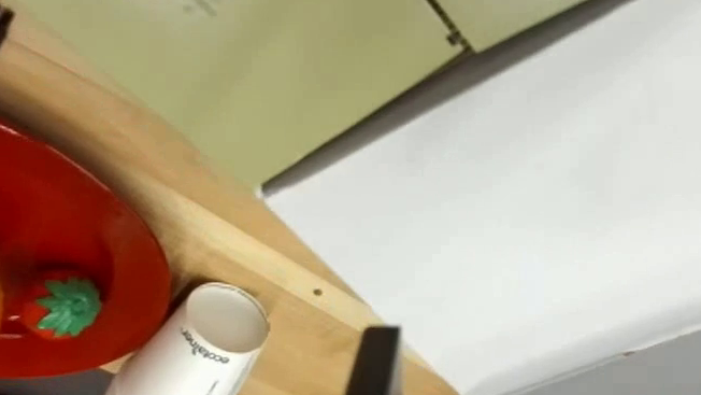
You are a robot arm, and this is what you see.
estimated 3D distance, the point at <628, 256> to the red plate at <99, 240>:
34.3 centimeters.
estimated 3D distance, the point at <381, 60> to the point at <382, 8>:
1.5 centimeters.
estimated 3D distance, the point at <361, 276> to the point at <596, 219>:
7.6 centimeters.
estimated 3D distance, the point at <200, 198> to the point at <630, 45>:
32.4 centimeters.
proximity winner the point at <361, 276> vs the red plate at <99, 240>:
The point at <361, 276>.
